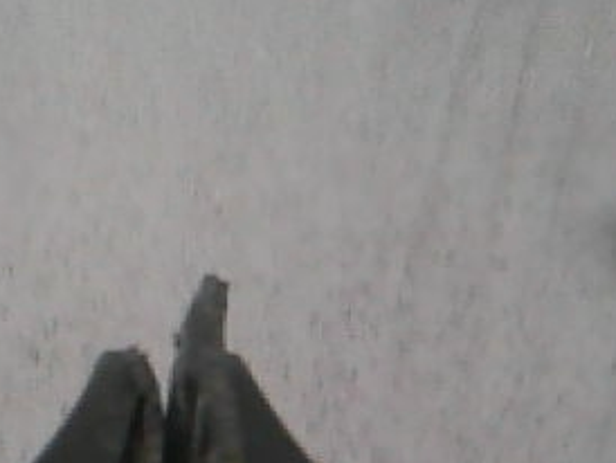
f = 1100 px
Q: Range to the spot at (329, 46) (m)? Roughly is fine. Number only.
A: 0.68
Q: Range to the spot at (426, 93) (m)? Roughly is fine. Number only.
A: 0.62
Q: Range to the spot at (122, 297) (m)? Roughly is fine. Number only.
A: 0.46
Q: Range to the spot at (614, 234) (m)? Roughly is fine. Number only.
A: 0.50
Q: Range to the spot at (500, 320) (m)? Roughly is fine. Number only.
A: 0.44
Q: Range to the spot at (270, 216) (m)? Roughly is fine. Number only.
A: 0.51
